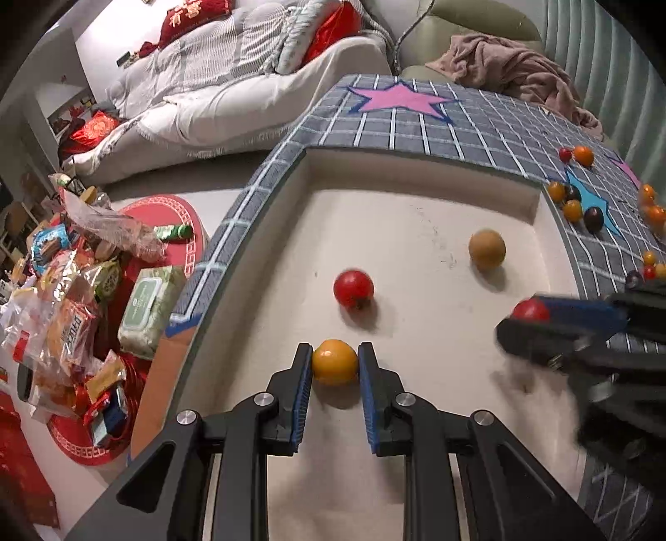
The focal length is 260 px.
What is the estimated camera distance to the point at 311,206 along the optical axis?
0.20 m

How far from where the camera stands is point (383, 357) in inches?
5.06

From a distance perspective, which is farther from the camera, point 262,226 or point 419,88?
point 419,88

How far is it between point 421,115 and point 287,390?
0.38 m

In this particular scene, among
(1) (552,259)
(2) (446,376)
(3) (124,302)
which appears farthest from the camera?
(3) (124,302)

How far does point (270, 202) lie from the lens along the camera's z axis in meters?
0.16

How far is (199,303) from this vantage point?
153mm

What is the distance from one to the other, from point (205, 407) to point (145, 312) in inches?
12.15

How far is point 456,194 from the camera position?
0.616 feet

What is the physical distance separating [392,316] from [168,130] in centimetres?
143.1

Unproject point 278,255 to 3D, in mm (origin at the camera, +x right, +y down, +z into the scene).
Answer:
(-39, -20, 170)

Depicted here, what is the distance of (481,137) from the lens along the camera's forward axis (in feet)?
0.84

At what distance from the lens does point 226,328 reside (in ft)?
0.42

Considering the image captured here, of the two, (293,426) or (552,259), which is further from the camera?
(552,259)

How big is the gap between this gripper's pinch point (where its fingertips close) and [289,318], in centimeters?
3.5

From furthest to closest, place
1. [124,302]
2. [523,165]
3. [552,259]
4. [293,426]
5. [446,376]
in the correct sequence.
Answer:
1. [124,302]
2. [523,165]
3. [552,259]
4. [446,376]
5. [293,426]

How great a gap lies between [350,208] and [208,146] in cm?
120.2

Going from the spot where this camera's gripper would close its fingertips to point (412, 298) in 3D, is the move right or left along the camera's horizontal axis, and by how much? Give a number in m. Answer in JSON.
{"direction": "right", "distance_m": 0.045}

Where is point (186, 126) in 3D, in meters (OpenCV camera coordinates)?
(-0.720, -0.762, 0.906)

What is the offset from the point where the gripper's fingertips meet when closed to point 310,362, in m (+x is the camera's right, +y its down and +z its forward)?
(-0.011, 0.000, -0.019)

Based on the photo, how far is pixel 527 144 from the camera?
253mm

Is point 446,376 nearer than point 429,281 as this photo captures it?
Yes

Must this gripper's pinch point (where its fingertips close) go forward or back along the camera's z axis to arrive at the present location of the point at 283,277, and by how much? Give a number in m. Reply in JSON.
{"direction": "forward", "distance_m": 0.031}

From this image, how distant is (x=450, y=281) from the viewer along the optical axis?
0.15 metres

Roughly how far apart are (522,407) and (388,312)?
99 mm

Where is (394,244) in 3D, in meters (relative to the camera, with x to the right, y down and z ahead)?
(0.039, -0.027, 0.167)

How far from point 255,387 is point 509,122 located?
498mm
